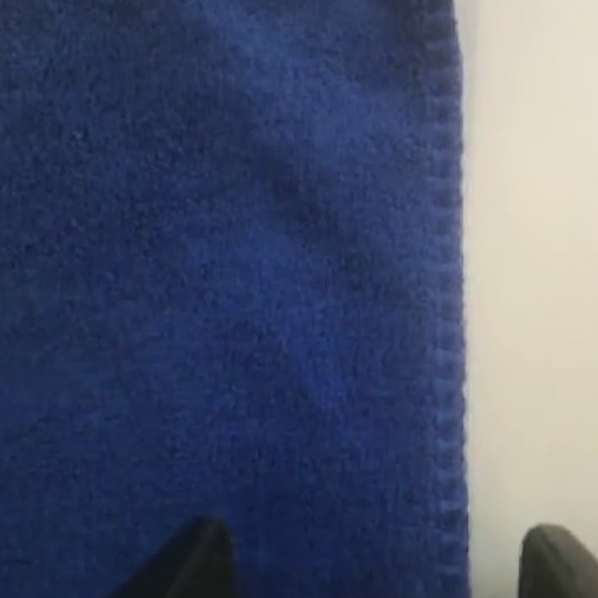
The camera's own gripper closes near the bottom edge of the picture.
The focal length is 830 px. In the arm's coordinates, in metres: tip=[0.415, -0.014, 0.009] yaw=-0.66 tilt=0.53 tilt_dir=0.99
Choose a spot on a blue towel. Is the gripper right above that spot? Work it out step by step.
Blue towel: pixel (150, 228)
Spot straight below the gripper: (371, 582)
Offset right in the image ≈ -0.037 m
Offset up in the image ≈ 0.056 m
Image right, in the arm's axes = (cos(yaw), sin(yaw)) = (cos(-0.66), sin(-0.66)) = (0.790, -0.613)
Image up, in the arm's axes = (-sin(yaw), cos(yaw)) = (0.613, 0.790)
Move = offset right · image right + offset up · image up = -0.037 · (0.790, -0.613) + 0.056 · (0.613, 0.790) = (0.005, 0.067) m
New position = tip + move = (0.415, -0.014) + (0.005, 0.067) = (0.420, 0.053) m
Length of the move = √(0.005² + 0.067²) = 0.067 m
Lined up (within 0.02 m)? 0.067 ≥ 0.02, so no
